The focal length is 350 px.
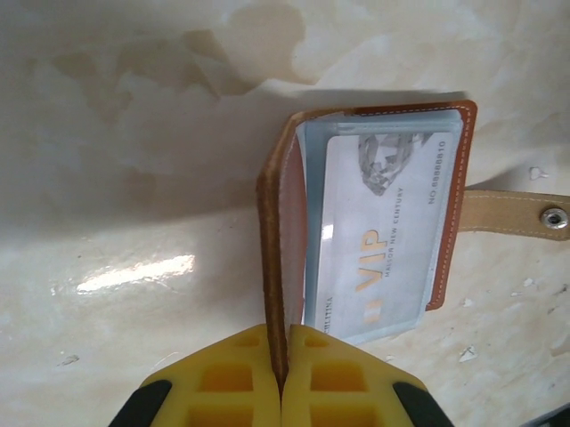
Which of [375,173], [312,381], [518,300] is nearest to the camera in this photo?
[312,381]

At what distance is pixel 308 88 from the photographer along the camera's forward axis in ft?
0.41

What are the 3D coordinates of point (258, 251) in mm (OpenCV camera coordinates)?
(-8, 14, 139)

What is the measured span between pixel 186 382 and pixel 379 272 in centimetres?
9.9

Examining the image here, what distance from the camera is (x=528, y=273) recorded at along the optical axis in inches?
8.25

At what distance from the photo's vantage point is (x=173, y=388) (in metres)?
0.06

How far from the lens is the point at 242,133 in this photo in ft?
0.40

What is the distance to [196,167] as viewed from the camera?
4.73 inches

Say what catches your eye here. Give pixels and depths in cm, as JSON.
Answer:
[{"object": "pale grey credit card", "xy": [378, 240], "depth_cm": 13.6}]

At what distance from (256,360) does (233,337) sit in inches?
0.47

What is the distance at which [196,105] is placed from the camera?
0.371ft

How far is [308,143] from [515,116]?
4.46 inches

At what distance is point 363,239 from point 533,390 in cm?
24.2

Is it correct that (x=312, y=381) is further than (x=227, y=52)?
No

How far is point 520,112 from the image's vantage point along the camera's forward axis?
0.532 ft

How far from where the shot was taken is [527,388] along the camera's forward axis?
0.26 metres

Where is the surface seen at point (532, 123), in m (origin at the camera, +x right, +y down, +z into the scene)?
(0.122, -0.045, 0.167)

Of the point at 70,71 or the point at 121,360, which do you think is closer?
the point at 70,71
